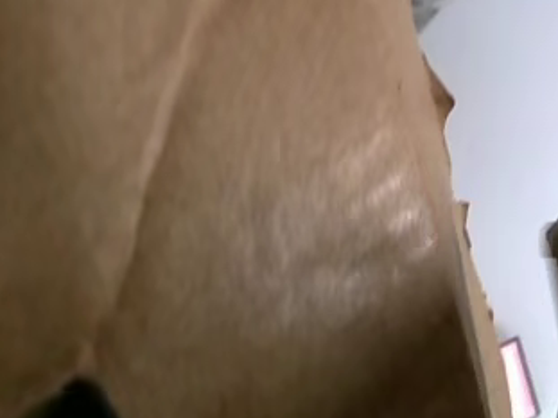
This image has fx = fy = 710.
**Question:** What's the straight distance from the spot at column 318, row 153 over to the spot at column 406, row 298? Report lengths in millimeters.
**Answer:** ~17 mm

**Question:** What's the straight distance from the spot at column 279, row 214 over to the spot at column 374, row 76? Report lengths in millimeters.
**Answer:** ~16 mm

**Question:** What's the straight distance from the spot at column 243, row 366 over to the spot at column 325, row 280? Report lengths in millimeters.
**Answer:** ~11 mm

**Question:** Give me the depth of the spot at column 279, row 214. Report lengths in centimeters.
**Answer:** ~6.5 cm

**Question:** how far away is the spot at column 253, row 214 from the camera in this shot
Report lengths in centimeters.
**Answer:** ~6.4 cm

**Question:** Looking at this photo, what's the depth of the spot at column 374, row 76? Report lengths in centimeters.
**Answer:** ~6.7 cm

